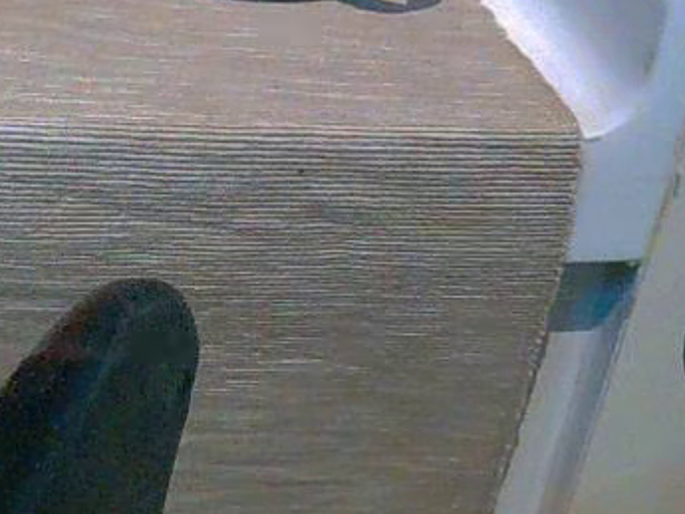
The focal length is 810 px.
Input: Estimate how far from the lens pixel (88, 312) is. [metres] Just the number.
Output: 0.088
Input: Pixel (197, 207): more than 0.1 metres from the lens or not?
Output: yep
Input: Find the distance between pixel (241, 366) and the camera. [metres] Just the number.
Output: 0.210
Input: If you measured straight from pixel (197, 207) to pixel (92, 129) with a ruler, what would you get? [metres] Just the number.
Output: 0.027
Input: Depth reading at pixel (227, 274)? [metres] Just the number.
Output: 0.191
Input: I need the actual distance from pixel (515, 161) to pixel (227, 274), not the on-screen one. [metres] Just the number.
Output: 0.072
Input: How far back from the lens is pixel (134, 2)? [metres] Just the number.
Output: 0.241
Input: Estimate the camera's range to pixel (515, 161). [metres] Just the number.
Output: 0.178
